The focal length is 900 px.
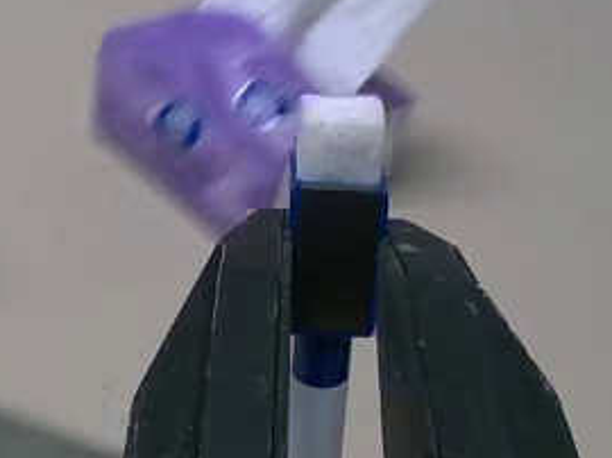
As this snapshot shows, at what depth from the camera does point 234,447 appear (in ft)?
0.269

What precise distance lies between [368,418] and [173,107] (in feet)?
0.526

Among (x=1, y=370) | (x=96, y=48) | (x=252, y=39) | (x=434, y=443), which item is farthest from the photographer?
(x=96, y=48)

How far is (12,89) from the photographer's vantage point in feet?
1.497

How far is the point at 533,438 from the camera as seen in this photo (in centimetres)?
8.4

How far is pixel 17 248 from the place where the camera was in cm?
37.4

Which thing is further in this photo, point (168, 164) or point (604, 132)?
point (604, 132)

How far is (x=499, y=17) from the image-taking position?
2.143ft

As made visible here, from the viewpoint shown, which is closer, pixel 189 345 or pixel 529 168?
pixel 189 345

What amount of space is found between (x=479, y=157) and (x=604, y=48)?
8.04 inches

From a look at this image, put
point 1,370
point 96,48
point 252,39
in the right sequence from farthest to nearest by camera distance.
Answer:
point 96,48 > point 252,39 > point 1,370

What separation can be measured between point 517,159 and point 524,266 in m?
0.092

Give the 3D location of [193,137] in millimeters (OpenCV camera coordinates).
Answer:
(-50, -41, 397)

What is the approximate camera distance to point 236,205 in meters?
0.394

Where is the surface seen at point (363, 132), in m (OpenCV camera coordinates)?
(0.007, -0.012, 0.112)

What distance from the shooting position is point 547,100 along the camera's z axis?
1.888 feet

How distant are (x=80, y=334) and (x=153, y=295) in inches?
1.47

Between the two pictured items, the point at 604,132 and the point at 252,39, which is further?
the point at 604,132

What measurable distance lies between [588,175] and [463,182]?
0.272 feet

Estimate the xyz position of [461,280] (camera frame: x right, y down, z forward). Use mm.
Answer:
(18, 6, 106)

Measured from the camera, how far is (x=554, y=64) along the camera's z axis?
24.16 inches

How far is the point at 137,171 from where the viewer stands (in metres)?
0.431
